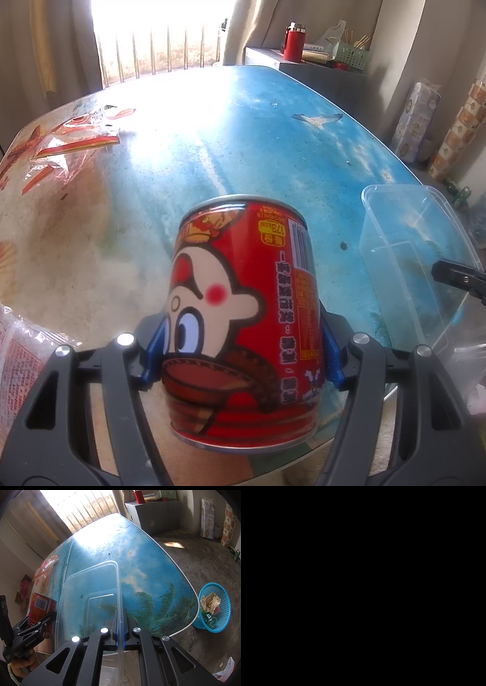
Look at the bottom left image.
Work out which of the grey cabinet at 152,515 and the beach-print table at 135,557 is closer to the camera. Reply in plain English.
Between the grey cabinet at 152,515 and the beach-print table at 135,557, the one that comes first in depth is the beach-print table.

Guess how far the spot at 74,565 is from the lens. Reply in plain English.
The camera is separated from the spot at 74,565 by 0.246 m.

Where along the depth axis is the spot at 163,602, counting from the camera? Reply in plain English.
From where the picture was taken, the spot at 163,602 is about 0.125 m away.

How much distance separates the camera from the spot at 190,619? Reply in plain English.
The depth at the spot at 190,619 is 0.099 m.

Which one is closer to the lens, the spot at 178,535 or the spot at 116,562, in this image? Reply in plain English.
Between the spot at 178,535 and the spot at 116,562, the lens is nearest to the spot at 116,562.

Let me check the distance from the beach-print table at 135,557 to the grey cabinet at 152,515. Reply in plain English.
A string stretched from the beach-print table at 135,557 to the grey cabinet at 152,515 would measure 0.885 m.

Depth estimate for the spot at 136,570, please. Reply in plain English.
The spot at 136,570 lies at roughly 0.165 m from the camera.

